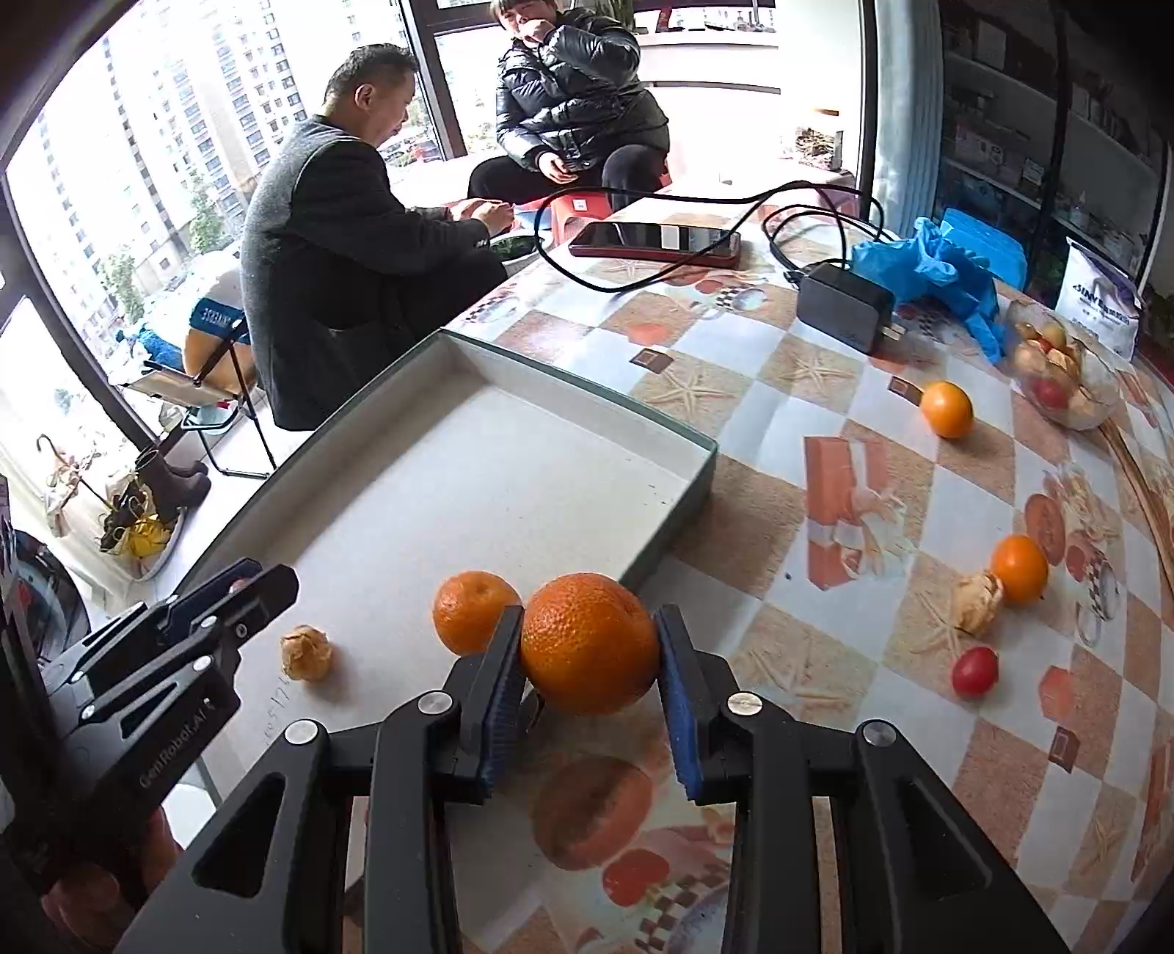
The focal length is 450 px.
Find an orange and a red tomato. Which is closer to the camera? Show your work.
Orange: pixel (588, 637), depth ~ 9.5 cm
Red tomato: pixel (637, 869), depth ~ 12.8 cm
Depths: 9.5 < 12.8
Answer: orange
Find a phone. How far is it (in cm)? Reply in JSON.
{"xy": [605, 240], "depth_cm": 38.2}
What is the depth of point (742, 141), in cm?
112.8
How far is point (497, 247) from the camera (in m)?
1.096
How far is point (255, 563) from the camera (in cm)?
16.3
